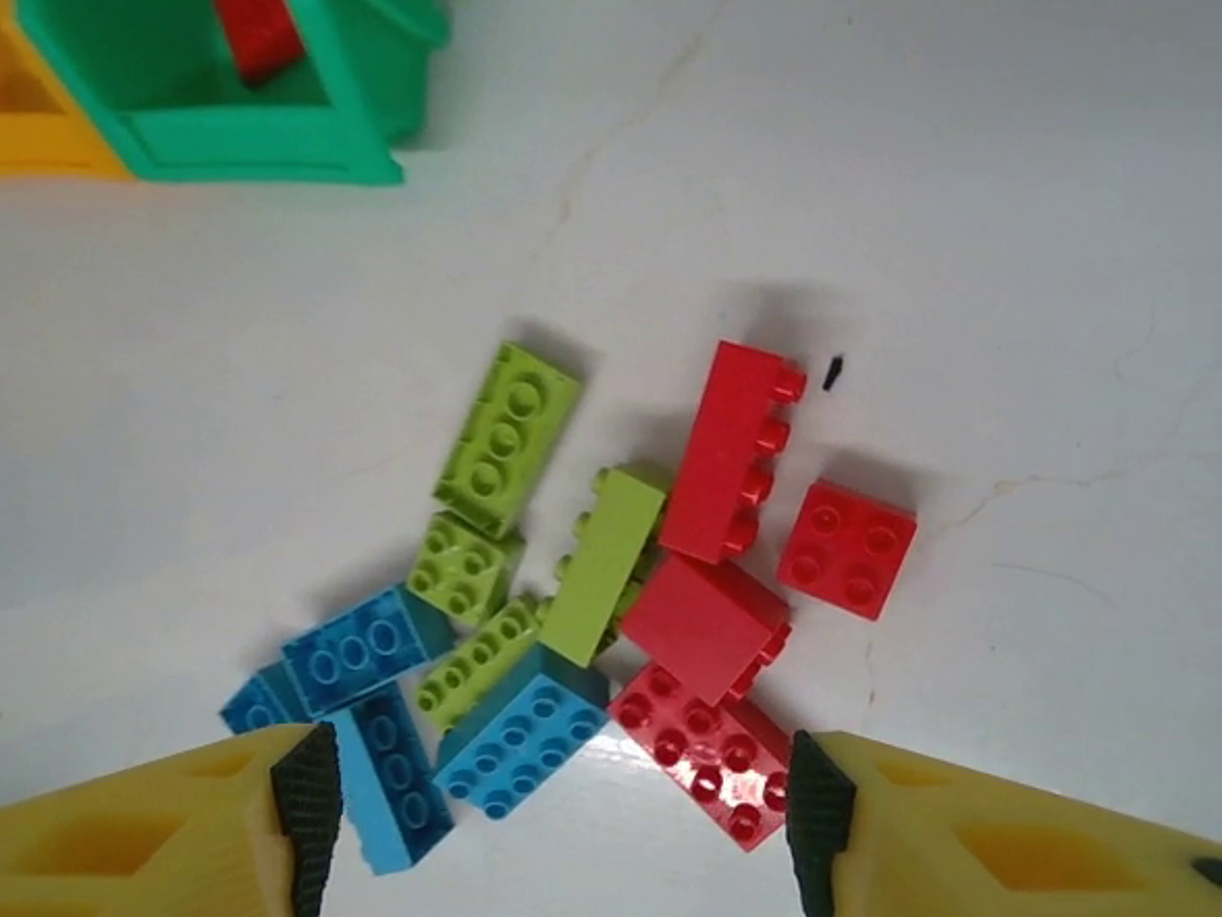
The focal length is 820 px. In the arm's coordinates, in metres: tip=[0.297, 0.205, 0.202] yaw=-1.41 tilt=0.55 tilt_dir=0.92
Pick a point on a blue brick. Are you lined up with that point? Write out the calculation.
Blue brick: at (541, 714)
Going straight down, the gripper lands at: (777, 548)
Error right in the image ≈ -0.073 m
Error up in the image ≈ -0.060 m
Image right, in the arm's axes = (cos(yaw), sin(yaw)) = (cos(-1.41), sin(-1.41)) = (0.160, -0.987)
Image up, in the arm's axes = (-sin(yaw), cos(yaw)) = (0.987, 0.160)
Move = error right × image right + error up × image up = -0.073 × (0.160, -0.987) + (-0.060) × (0.987, 0.160) = (-0.071, 0.062) m
New position = tip + move = (0.297, 0.205) + (-0.071, 0.062) = (0.226, 0.267) m
Distance to move = √((-0.071)² + 0.062²) = 0.094 m
Lined up (within 0.02 m)? 0.094 ≥ 0.02, so no
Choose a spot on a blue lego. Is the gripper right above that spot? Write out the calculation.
Blue lego: at (397, 811)
Going straight down, the gripper lands at: (777, 548)
Error right in the image ≈ -0.133 m
Error up in the image ≈ -0.109 m
Image right, in the arm's axes = (cos(yaw), sin(yaw)) = (cos(-1.41), sin(-1.41)) = (0.160, -0.987)
Image up, in the arm's axes = (-sin(yaw), cos(yaw)) = (0.987, 0.160)
Move = error right × image right + error up × image up = -0.133 × (0.160, -0.987) + (-0.109) × (0.987, 0.160) = (-0.129, 0.114) m
New position = tip + move = (0.297, 0.205) + (-0.129, 0.114) = (0.168, 0.319) m
Distance to move = √((-0.129)² + 0.114²) = 0.172 m
Lined up (within 0.02 m)? 0.172 ≥ 0.02, so no
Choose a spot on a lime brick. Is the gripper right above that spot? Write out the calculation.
Lime brick: at (526, 400)
Going straight down, the gripper lands at: (777, 548)
Error right in the image ≈ -0.087 m
Error up in the image ≈ 0.044 m
Image right, in the arm's axes = (cos(yaw), sin(yaw)) = (cos(-1.41), sin(-1.41)) = (0.160, -0.987)
Image up, in the arm's axes = (-sin(yaw), cos(yaw)) = (0.987, 0.160)
Move = error right × image right + error up × image up = -0.087 × (0.160, -0.987) + 0.044 × (0.987, 0.160) = (0.030, 0.093) m
New position = tip + move = (0.297, 0.205) + (0.030, 0.093) = (0.327, 0.298) m
Distance to move = √(0.030² + 0.093²) = 0.098 m
Lined up (within 0.02 m)? 0.098 ≥ 0.02, so no
